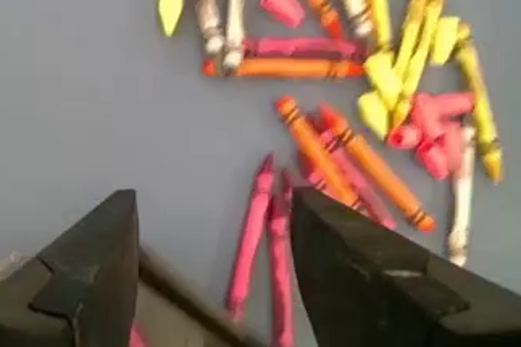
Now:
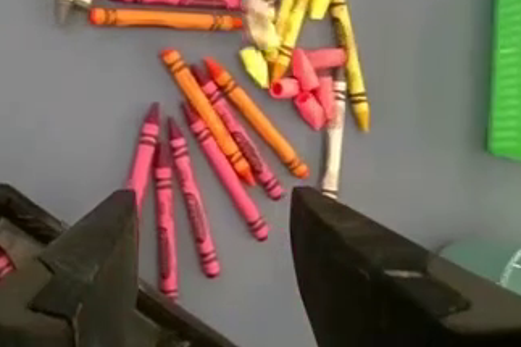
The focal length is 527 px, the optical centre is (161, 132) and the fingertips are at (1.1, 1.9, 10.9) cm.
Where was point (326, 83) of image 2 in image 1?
[452, 130]
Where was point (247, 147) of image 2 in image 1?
[366, 199]
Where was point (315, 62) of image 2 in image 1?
[438, 108]
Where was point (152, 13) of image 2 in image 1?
[267, 62]
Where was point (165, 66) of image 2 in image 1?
[280, 116]
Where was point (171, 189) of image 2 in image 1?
[285, 241]
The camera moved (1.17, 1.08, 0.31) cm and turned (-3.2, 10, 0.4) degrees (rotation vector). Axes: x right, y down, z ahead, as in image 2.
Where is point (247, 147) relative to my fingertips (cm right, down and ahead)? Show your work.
In image 1: (366, 199)
Lens distortion: small
With the camera's turn undone = (366, 199) rotated by (3.2, -10, -0.4) degrees = (265, 166)
Disparity in y = 166 - 147 = 19 px
Pixels from centre = 166 - 132 = 34 px
Depth = (focal length * move down - pixels from centre * move ahead) / disparity = (527 * 1.08 - 34 * 0.31) / 19 = (569.16 - 10.54) / 19 = 558.62 / 19 = 29.4 cm
Right of the camera = (x - centre x) * depth / focal length = (247 - 161) * 29.4 / 527 = 4.8 cm
Down from the camera = (y - centre y) * depth / focal length = (147 - 132) * 29.4 / 527 = 0.8 cm
Offset = (right, down, depth) - fingertips = (4.8, 0.8, 29.4) - (1.1, 1.9, 10.9) = (3.7, -1.1, 18.5) cm
Is that point where the fingertips would close? no
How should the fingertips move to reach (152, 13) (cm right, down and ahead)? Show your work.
In image 1: (267, 62)
Lens distortion: small
With the camera's turn undone = (267, 62) rotated by (3.2, -10, -0.4) degrees = (174, 33)
Disparity in x = 174 - 152 = 22 px
Pixels from centre = 174 - 161 = 13 px
Depth = (focal length * move right - pixels from centre * move ahead) / disparity = (527 * 1.17 - 13 * 0.31) / 22 = (616.59 - 4.03) / 22 = 612.56 / 22 = 27.8 cm
Right of the camera = (x - centre x) * depth / focal length = (152 - 161) * 27.8 / 527 = -0.5 cm
Down from the camera = (y - centre y) * depth / focal length = (13 - 132) * 27.8 / 527 = -6.3 cm
Offset = (right, down, depth) - fingertips = (-0.5, -6.3, 27.8) - (1.1, 1.9, 10.9) = (-1.6, -8.2, 16.9) cm
Is that point where the fingertips would close? no
